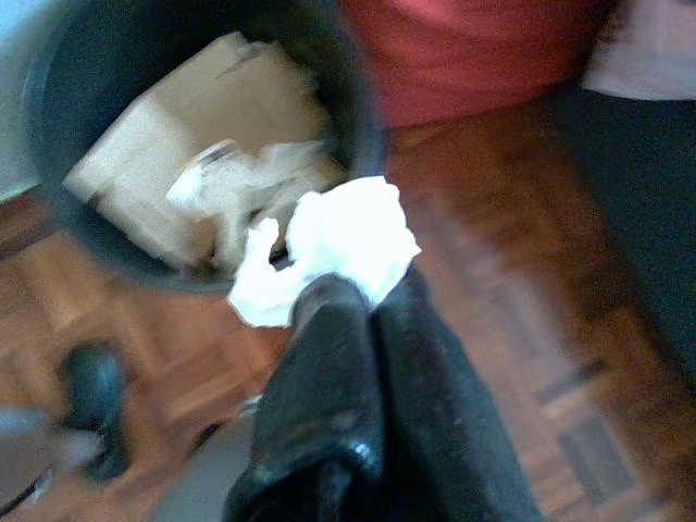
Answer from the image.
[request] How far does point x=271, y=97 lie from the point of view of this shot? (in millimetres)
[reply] Roughly 482 mm.
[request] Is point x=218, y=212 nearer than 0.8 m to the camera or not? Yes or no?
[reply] Yes
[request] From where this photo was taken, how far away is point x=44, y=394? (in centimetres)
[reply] 62.6 cm.
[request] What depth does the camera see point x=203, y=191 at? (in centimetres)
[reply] It's 50.7 cm away.
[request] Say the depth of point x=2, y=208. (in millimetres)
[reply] It's roughly 620 mm from the lens.
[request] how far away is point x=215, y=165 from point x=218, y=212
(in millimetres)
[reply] Best guess: 55 mm.
